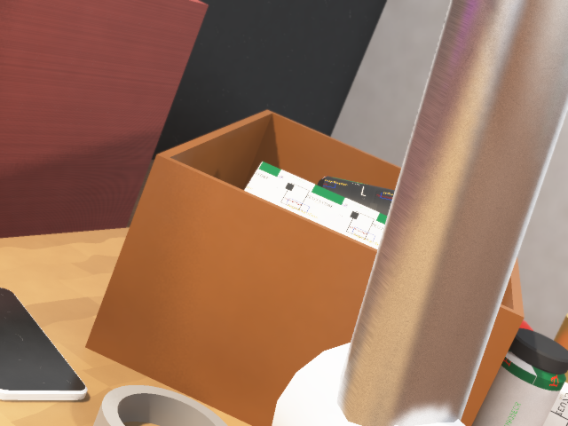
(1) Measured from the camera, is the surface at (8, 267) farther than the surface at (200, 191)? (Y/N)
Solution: Y.
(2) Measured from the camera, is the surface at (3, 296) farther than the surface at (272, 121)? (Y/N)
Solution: N.
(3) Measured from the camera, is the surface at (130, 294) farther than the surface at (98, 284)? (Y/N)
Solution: N.
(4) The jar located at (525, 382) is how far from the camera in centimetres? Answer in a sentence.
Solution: Its depth is about 85.4 centimetres.
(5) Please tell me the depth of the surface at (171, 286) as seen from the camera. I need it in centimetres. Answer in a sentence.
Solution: The camera is 79.4 centimetres from the surface at (171, 286).
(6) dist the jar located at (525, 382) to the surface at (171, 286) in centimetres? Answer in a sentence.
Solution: The distance is about 30.9 centimetres.
